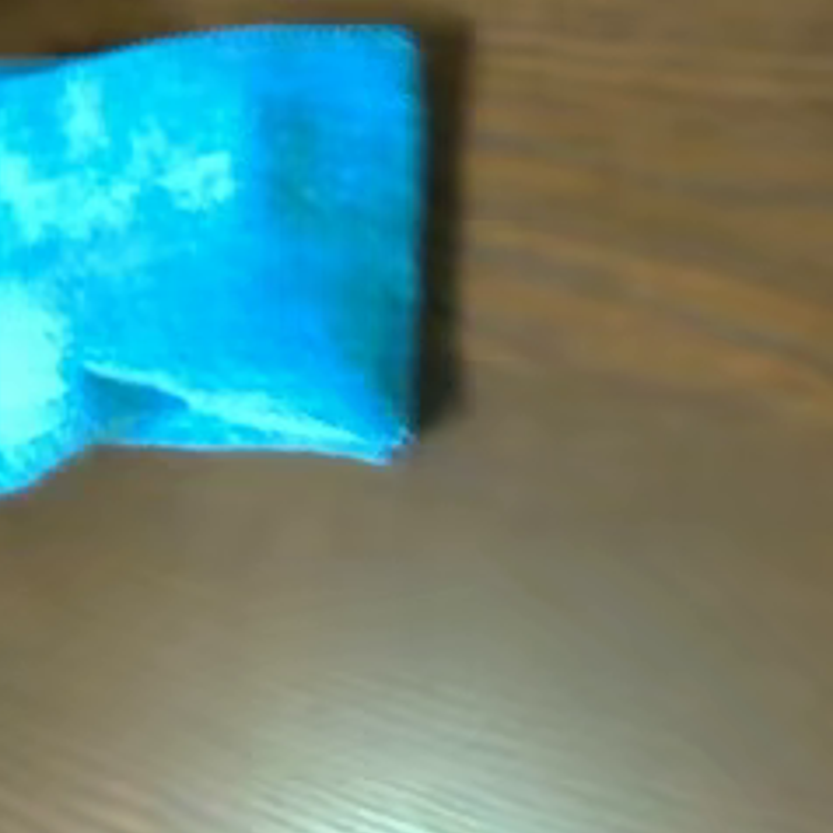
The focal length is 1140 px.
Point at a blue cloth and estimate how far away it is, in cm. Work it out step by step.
Location: (138, 211)
Endpoints: (123, 50), (162, 447)
Size in the image = √((162 - 123)² + (447 - 50)²) = 399 px
True size ≈ 10.7 cm
Distance from the camera = focal length × true size / size in the image = 1140 × 10.7 / 399 = 30.6 cm
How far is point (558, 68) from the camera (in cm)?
30.5
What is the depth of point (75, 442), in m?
0.297
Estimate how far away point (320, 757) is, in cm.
31.1
